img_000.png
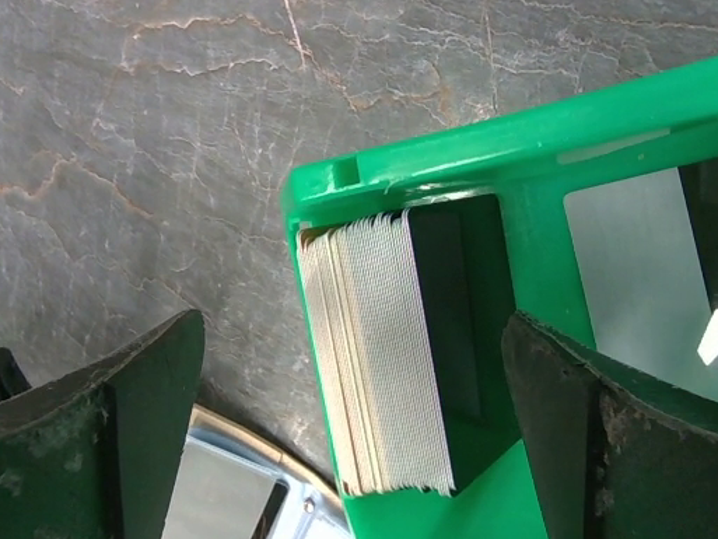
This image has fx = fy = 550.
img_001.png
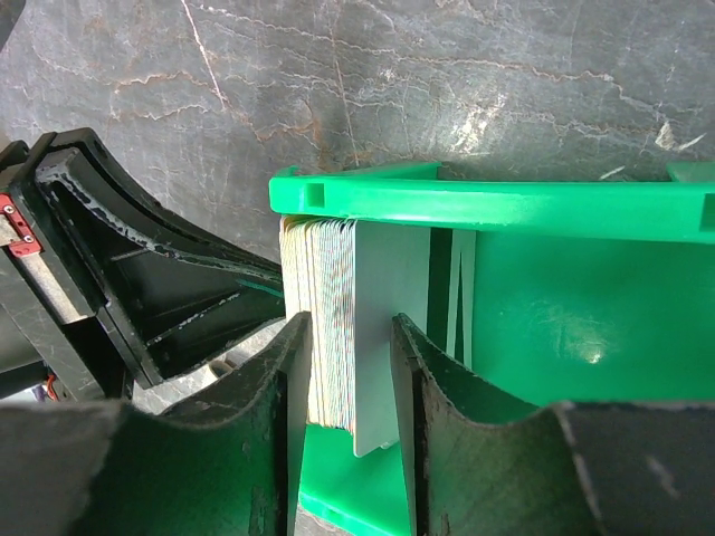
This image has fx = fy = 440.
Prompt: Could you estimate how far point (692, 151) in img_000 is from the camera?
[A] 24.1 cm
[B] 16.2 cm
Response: B

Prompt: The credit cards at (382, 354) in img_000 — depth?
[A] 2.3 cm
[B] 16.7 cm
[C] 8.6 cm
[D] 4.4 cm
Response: B

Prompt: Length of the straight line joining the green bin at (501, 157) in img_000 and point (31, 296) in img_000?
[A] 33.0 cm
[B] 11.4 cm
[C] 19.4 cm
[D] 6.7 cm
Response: A

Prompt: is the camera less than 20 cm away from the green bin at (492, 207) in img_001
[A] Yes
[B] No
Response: A

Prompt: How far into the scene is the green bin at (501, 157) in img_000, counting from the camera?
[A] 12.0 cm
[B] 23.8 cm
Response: A

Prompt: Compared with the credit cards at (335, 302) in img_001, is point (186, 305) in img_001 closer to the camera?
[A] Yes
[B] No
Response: B

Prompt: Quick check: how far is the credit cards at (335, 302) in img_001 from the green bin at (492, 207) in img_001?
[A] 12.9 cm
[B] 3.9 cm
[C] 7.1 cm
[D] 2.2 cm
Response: C

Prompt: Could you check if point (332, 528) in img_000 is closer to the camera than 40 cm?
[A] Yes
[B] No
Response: A

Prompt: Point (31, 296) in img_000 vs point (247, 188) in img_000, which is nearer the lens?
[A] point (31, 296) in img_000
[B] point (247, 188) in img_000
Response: B

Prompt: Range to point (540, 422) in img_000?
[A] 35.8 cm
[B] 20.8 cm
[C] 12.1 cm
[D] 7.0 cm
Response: C

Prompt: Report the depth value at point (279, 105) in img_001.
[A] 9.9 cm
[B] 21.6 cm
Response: B

